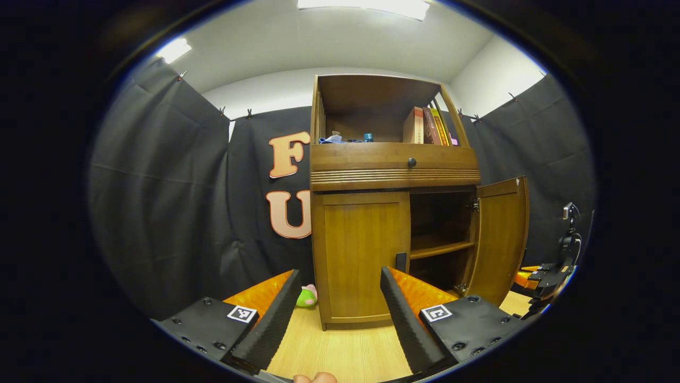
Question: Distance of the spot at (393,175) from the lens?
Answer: ~45.6 cm

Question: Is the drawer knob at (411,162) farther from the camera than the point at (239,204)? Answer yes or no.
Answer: no

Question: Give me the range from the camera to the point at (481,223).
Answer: ~42.4 cm

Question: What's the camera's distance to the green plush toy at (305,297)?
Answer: ~65.9 cm

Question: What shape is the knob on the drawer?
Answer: The drawer knob is round.

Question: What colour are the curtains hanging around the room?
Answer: The curtains are black.

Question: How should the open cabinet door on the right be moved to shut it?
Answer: Swing it gently on its hinges

